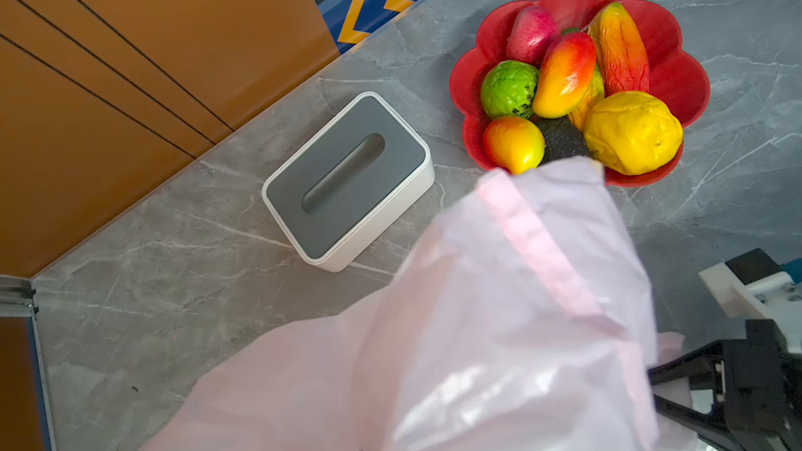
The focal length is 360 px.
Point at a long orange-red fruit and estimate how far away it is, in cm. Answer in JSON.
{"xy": [569, 63], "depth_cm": 35.5}
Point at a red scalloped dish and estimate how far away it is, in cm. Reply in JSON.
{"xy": [679, 81], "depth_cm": 37.6}
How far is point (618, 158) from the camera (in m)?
0.34
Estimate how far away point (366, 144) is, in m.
0.41
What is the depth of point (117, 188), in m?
0.53
